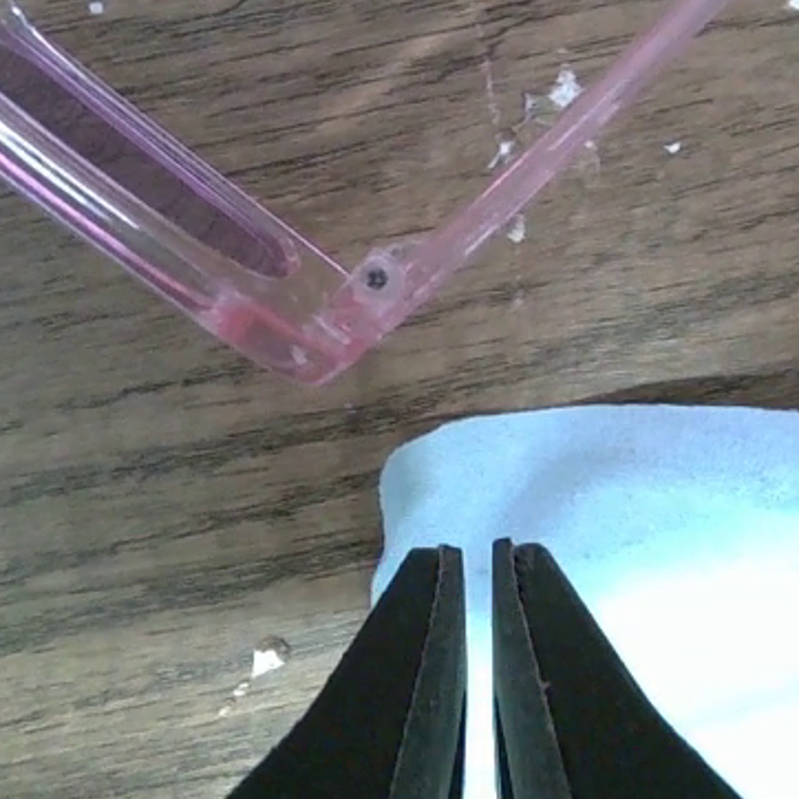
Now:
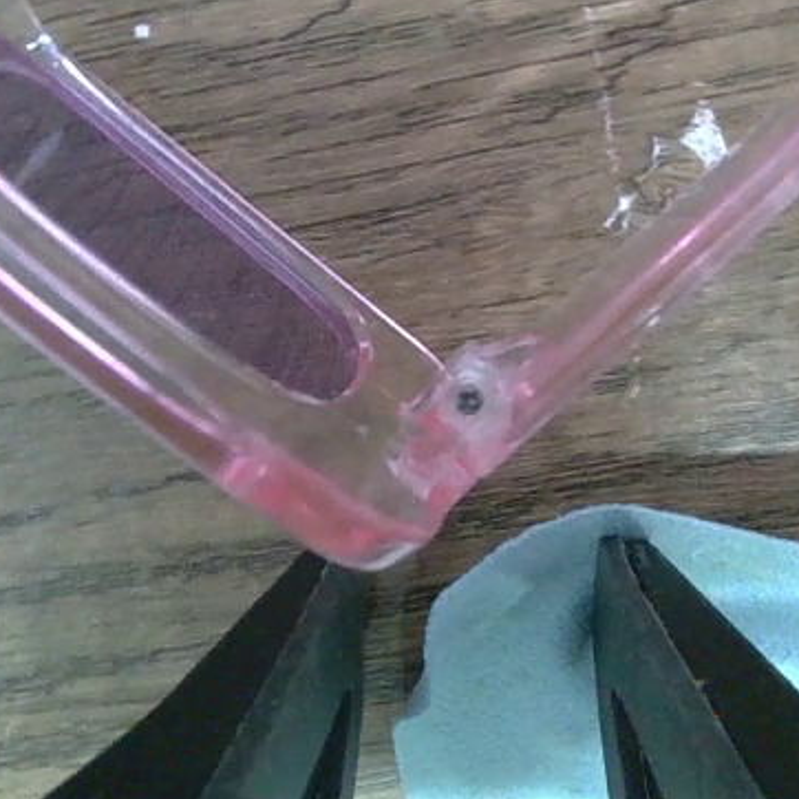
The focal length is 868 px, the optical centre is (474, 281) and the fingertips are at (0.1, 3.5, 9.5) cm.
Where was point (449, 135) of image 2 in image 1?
[359, 94]
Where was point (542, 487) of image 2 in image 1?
[444, 387]
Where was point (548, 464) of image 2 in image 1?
[448, 367]
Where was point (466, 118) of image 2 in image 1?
[373, 79]
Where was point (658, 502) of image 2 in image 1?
[540, 396]
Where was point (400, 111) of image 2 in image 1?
[318, 74]
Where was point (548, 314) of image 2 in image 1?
[438, 229]
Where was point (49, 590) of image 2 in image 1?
[19, 494]
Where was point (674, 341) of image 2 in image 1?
[548, 261]
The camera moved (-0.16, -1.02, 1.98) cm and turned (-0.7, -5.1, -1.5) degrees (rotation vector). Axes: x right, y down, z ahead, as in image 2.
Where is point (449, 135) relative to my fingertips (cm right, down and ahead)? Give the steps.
Same point in image 1: (359, 94)
Lens distortion: small
Without the rotation = (359, 94) rotated by (0.7, 5.1, 1.5) degrees = (442, 82)
Shift in y = 82 − 135 = -53 px
Pixels from centre = 82 − 281 = -199 px
Depth = (focal length × move down − pixels from centre × move ahead) ÷ shift = (868 × (-1.02) − (-199) × 1.98) ÷ (-53) = (-885.36 − (-394.02)) ÷ (-53) = -491.34 ÷ (-53) = 9.3 cm
Right of the camera = (x − centre x) × depth ÷ focal length = (449 − 474) × 9.3 ÷ 868 = -0.3 cm
Down from the camera = (y − centre y) × depth ÷ focal length = (135 − 281) × 9.3 ÷ 868 = -1.6 cm
From the fingertips = (right, down, depth) − fingertips = (-0.3, -1.6, 9.3) − (0.1, 3.5, 9.5) = (-0.4, -5.1, -0.2) cm
Between the fingers? no
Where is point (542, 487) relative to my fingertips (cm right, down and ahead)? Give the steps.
Same point in image 1: (444, 387)
Lens distortion: small
Without the rotation = (444, 387) rotated by (0.7, 5.1, 1.5) degrees = (519, 377)
Shift in y = 377 − 487 = -110 px
Pixels from centre = 377 − 281 = 96 px
Depth = (focal length × move down − pixels from centre × move ahead) ÷ shift = (868 × (-1.02) − 96 × 1.98) ÷ (-110) = (-885.36 − 190.08) ÷ (-110) = -1075.44 ÷ (-110) = 9.8 cm
Right of the camera = (x − centre x) × depth ÷ focal length = (542 − 474) × 9.8 ÷ 868 = 0.8 cm
Down from the camera = (y − centre y) × depth ÷ focal length = (487 − 281) × 9.8 ÷ 868 = 2.3 cm
From the fingertips = (right, down, depth) − fingertips = (0.8, 2.3, 9.8) − (0.1, 3.5, 9.5) = (0.7, -1.2, 0.3) cm
Between the fingers? maybe
